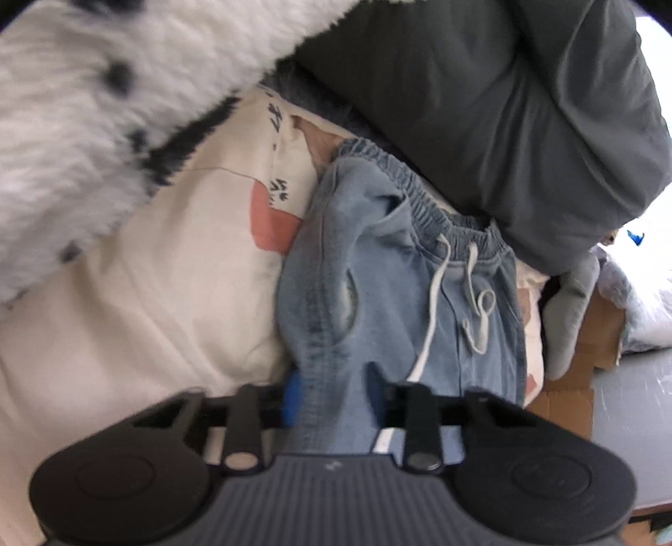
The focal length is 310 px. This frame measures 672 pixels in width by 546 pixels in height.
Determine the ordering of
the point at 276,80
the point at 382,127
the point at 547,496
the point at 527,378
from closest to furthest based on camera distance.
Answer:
the point at 547,496
the point at 276,80
the point at 382,127
the point at 527,378

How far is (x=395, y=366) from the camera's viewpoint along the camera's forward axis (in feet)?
0.774

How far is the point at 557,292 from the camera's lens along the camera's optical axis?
1.702 ft

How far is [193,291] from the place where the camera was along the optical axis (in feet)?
0.431

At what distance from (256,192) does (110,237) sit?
0.084 meters

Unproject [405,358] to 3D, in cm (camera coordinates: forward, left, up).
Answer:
(24.6, -5.8, -5.7)

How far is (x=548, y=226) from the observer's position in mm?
394

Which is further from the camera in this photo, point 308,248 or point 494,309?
point 494,309

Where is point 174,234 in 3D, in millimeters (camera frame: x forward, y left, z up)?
(126, 72, 25)

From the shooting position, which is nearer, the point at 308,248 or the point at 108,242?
the point at 108,242

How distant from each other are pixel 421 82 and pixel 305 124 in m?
0.108

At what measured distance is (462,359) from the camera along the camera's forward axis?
309mm

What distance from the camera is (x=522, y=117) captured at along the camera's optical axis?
0.253 metres

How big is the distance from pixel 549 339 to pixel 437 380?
422 millimetres

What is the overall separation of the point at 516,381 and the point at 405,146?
0.401 metres

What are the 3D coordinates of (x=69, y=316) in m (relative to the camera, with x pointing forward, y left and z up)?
(0.089, 0.104, -0.011)

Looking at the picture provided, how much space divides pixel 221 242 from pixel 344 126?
0.625 ft

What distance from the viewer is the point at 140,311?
110mm

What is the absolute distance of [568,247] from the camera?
42.6 centimetres

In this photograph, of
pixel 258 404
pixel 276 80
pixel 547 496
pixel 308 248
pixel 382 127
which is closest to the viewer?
pixel 547 496

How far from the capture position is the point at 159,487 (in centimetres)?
4.4

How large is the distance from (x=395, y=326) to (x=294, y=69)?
241 mm

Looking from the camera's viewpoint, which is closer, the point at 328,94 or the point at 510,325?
the point at 328,94
